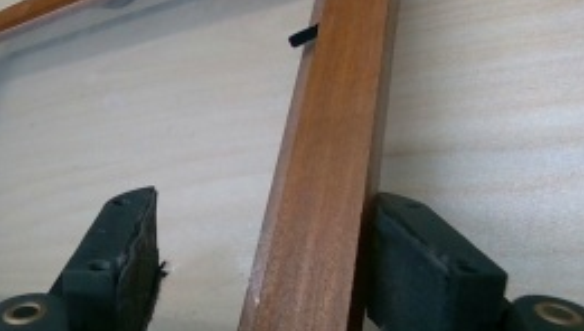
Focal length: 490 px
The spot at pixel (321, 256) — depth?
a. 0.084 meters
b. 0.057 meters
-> a
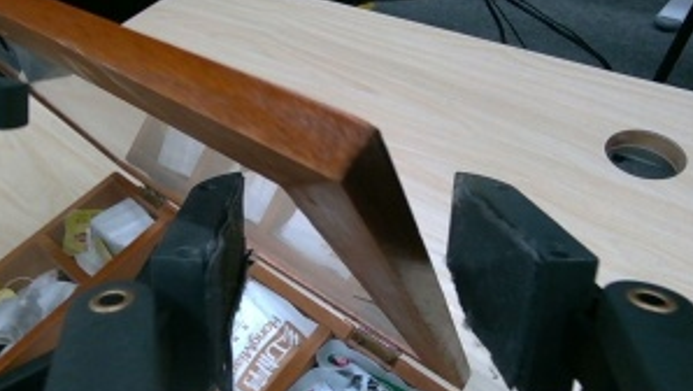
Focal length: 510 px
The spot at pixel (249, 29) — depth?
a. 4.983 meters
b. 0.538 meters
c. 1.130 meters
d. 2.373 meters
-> b
